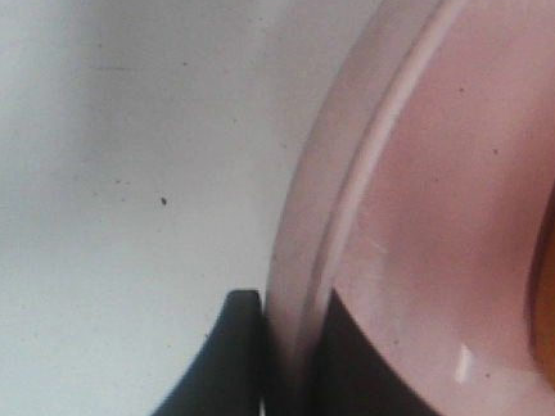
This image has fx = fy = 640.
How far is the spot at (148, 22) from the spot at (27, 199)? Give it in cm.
approx. 5.4 cm

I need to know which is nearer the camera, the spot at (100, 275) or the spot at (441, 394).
the spot at (441, 394)

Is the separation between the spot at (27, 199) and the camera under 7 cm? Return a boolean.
false

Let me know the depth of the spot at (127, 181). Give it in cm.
approx. 17.2 cm

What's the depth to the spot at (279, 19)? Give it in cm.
approx. 17.7 cm

